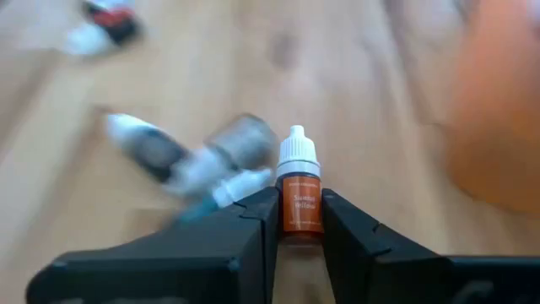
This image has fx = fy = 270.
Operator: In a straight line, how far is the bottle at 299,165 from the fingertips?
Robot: The gap from the gripper tips to the bottle at 299,165 is around 1.5 cm.
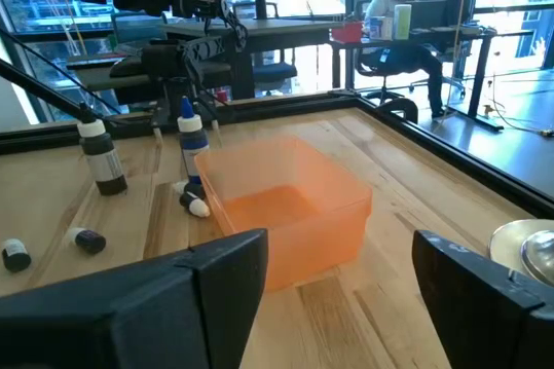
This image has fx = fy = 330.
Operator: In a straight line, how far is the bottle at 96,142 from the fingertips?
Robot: The gap from the gripper tips to the bottle at 96,142 is around 40.4 cm.
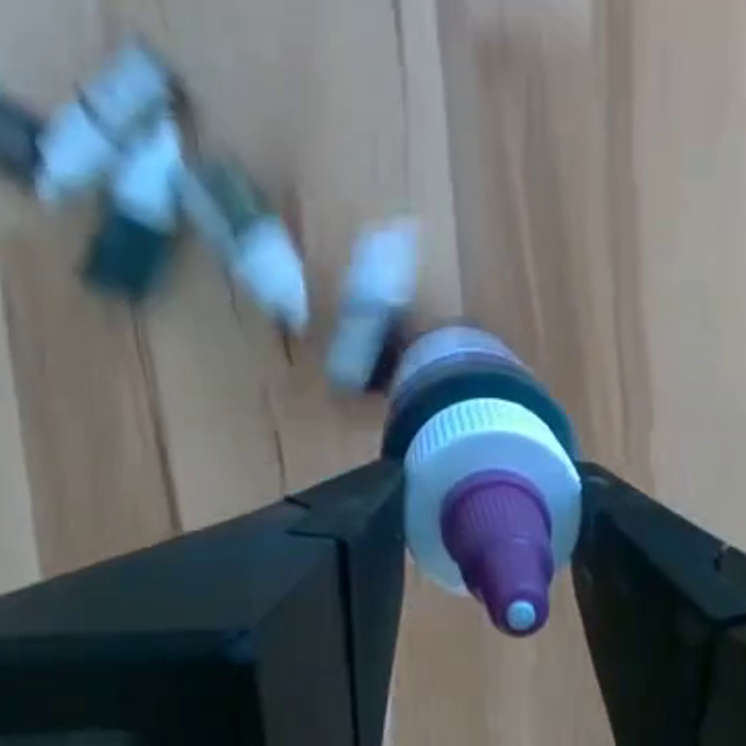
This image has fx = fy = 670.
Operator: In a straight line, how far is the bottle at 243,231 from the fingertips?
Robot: The gap from the gripper tips to the bottle at 243,231 is around 10.8 cm.
